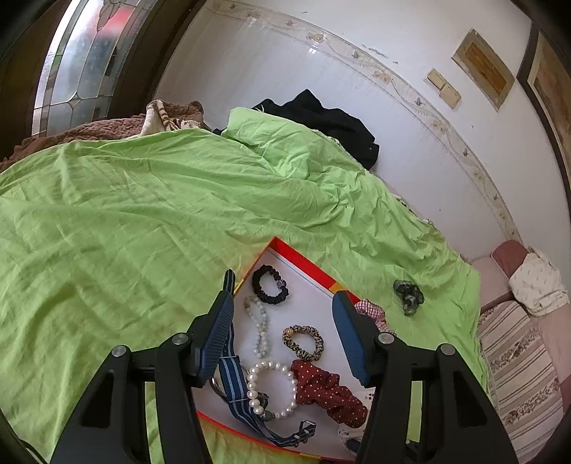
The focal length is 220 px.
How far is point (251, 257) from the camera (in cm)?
31.5
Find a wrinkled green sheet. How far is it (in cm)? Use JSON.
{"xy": [120, 239], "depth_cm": 19.1}
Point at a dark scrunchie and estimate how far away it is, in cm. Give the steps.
Position in the image: (272, 300)
Edge pixels: (256, 269), (281, 302)
Apparent span = sqrt((281 - 256)^2 + (302 - 269)^2) = 41 px
Real span ≈ 5.4 cm
Distance = focal length * real span / apparent span = 220 * 5.4 / 41 = 29.0 cm
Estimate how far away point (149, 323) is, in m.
0.164
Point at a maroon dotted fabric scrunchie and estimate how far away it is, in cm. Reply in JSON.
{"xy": [318, 387], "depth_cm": 18.7}
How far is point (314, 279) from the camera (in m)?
0.353
